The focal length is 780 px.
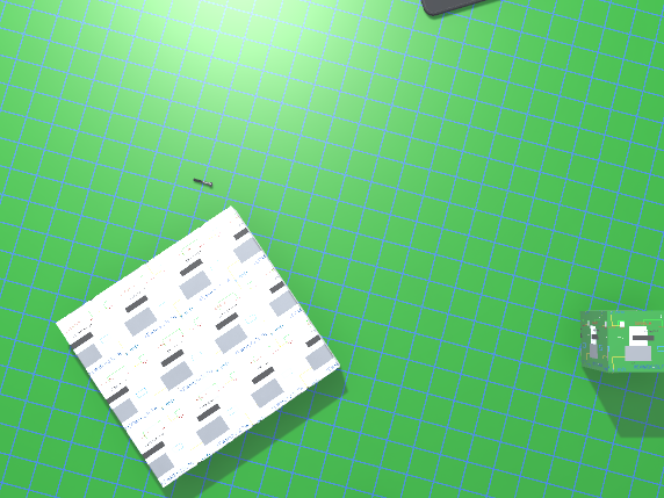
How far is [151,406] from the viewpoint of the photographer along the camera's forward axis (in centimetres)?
77.3

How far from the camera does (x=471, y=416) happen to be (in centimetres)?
79.9

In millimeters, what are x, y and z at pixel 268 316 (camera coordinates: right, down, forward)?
(-63, 67, 777)

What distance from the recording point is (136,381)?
77.5cm

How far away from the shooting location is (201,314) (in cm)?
77.9

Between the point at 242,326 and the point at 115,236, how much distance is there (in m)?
0.170

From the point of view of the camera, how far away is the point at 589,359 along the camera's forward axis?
0.773 meters

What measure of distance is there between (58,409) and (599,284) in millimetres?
575

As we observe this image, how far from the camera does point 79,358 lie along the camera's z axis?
2.555 ft

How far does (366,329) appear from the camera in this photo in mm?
809

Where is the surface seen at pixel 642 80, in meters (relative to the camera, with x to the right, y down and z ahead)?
(0.332, -0.180, 0.822)

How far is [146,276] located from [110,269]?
2.34 inches

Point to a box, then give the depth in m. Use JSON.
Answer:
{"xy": [197, 345], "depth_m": 0.777}

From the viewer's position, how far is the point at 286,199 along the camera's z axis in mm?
822

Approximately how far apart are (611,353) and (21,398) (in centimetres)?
58.9
